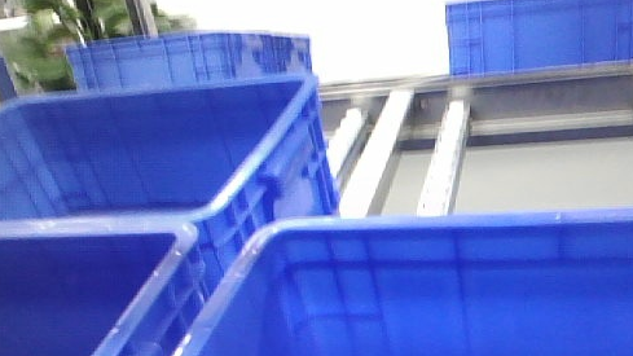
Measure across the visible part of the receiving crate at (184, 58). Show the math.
Physical size ~ 60.6 cm
Opposite edges: (71, 67), (309, 51)
Size in pixels = sqrt((309 - 71)**2 + (67 - 51)**2) = 239 px
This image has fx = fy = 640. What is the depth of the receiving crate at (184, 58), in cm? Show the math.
Distance = focal length * physical size / size in pixels = 640 * 60.6 / 239 = 162.3 cm
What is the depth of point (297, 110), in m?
0.66
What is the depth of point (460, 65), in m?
1.40
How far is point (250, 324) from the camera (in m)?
0.42
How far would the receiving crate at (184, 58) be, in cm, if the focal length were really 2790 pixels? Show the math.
Distance = focal length * physical size / size in pixels = 2790 * 60.6 / 239 = 707.4 cm
